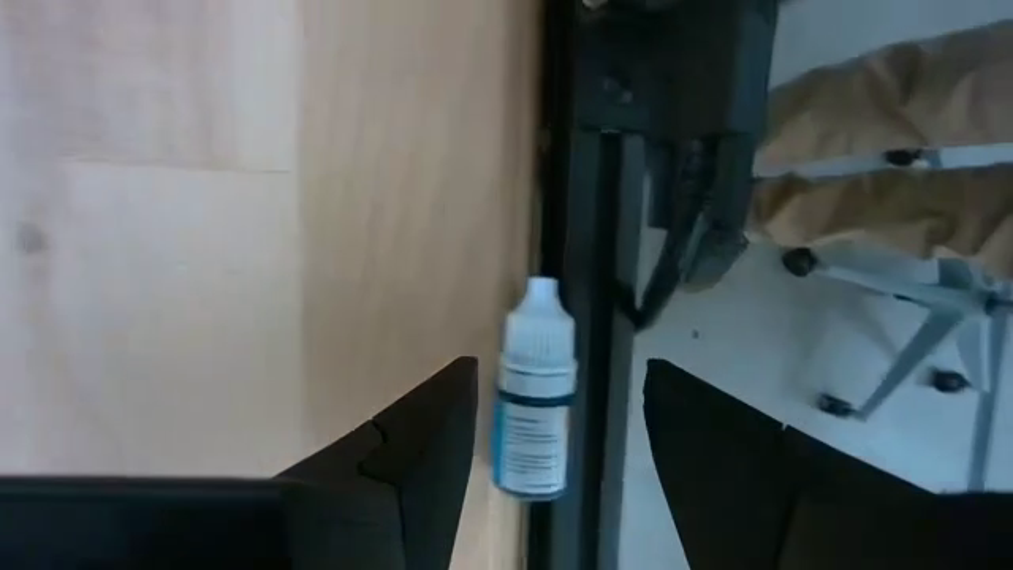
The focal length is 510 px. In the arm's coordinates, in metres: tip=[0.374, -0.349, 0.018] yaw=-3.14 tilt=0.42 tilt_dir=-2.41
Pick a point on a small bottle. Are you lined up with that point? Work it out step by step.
Small bottle: at (535, 382)
Going straight down, the gripper lands at: (553, 377)
Error right in the picture: about -0.004 m
Error up in the picture: about -0.001 m
Picture right, in the arm's axes = (cos(yaw), sin(yaw)) = (cos(-3.14), sin(-3.14)) = (-1.000, -0.002)
Picture up, in the arm's axes = (-sin(yaw), cos(yaw)) = (0.002, -1.000)
Move = error right * picture right + error up * picture up = -0.004 * (-1.000, -0.002) + (-0.001) * (0.002, -1.000) = (0.004, 0.001) m
Target = tip + move = (0.374, -0.349) + (0.004, 0.001) = (0.378, -0.348) m
Distance to move = sqrt(0.004^2 + 0.001^2) = 0.004 m
Lined up (within 0.02 m)? 0.004 < 0.02, so yes
